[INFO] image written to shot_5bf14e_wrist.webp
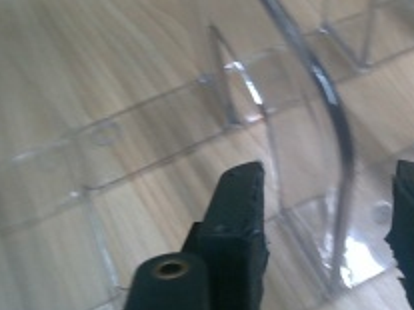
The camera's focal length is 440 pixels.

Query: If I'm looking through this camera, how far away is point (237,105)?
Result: approx. 9.5 in
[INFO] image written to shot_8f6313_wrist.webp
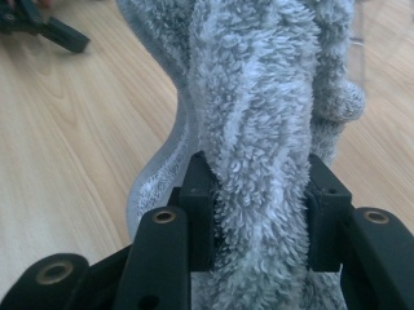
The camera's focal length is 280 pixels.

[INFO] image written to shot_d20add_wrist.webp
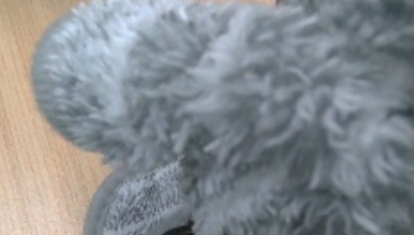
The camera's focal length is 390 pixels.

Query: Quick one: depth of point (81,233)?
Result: approx. 5.0 in
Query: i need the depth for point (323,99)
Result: approx. 2.4 in
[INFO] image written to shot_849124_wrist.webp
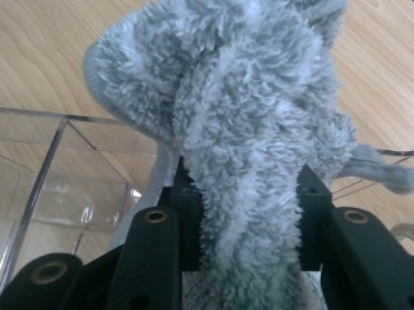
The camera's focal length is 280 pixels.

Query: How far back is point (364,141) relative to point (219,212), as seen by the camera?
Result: approx. 7.3 in
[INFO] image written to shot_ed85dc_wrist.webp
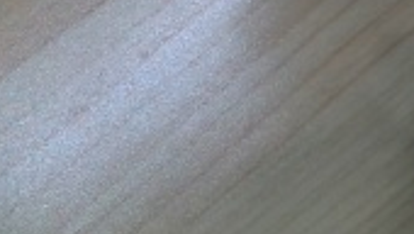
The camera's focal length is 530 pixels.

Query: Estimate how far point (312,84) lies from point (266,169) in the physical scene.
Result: approx. 0.8 in
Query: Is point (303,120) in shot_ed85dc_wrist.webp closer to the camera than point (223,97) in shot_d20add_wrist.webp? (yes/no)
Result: no
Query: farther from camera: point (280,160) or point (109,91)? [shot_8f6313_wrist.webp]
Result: point (109,91)
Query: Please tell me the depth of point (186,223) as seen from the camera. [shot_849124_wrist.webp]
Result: approx. 3.1 in
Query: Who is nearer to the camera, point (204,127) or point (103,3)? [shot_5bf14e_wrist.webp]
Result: point (204,127)
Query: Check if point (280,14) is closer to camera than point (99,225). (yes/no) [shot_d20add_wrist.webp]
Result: yes
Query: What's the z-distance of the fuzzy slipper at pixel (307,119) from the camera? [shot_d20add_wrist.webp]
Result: approx. 2.5 in
